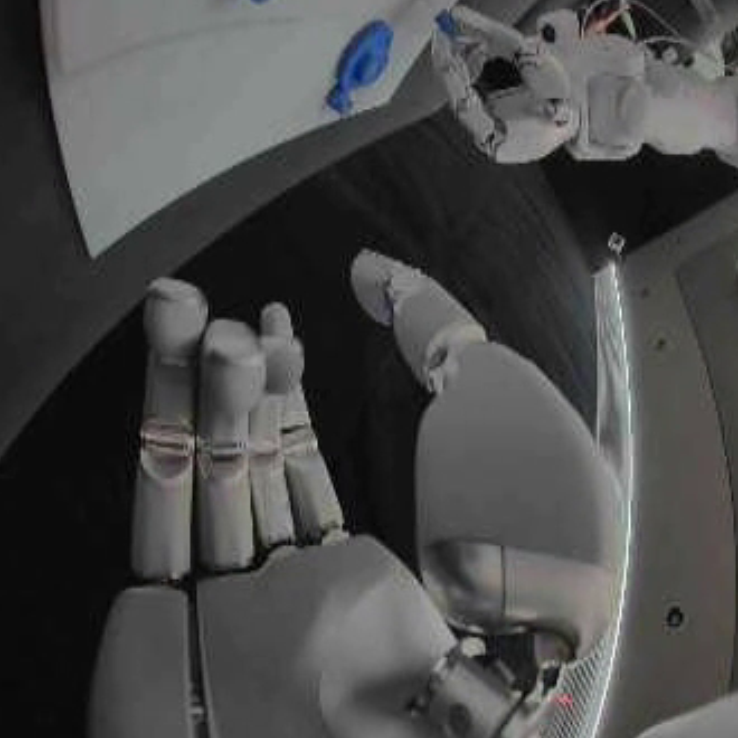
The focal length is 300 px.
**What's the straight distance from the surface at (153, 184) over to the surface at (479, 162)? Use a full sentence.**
A straight line from the surface at (153, 184) to the surface at (479, 162) would be 158.2 cm long.

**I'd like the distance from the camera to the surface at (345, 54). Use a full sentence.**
Measured from the camera, the surface at (345, 54) is 19.5 cm away.

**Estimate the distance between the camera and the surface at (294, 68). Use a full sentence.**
Relative to the camera, the surface at (294, 68) sits at a depth of 17.1 cm.

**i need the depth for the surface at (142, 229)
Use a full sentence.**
Measured from the camera, the surface at (142, 229) is 18.5 cm away.

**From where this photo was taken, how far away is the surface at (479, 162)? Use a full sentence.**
The surface at (479, 162) has a depth from the camera of 134.8 cm.

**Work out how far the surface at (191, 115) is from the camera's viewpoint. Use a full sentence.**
Along the camera's viewing axis, the surface at (191, 115) is 13.3 cm out.

